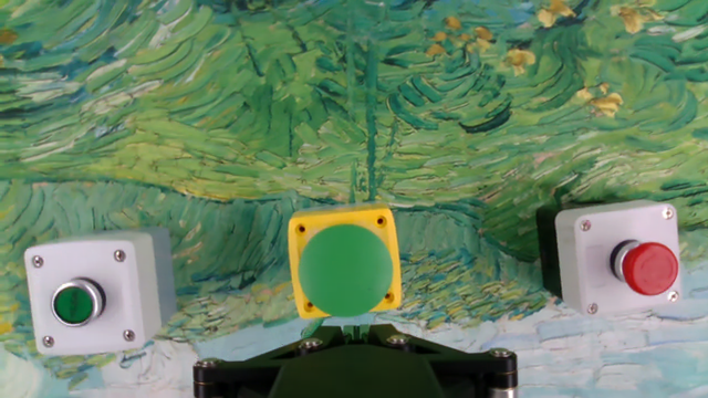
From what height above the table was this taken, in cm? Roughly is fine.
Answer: 40
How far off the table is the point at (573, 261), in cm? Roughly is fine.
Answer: 6
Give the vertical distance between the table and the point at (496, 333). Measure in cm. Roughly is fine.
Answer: 0
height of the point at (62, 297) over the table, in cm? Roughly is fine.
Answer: 8
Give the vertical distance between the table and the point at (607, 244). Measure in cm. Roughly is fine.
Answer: 7
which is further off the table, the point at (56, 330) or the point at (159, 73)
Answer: point at (56, 330)
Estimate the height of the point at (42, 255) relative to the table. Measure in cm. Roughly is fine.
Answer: 7
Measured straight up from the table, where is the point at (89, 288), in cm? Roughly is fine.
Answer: 8
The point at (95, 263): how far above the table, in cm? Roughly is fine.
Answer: 7
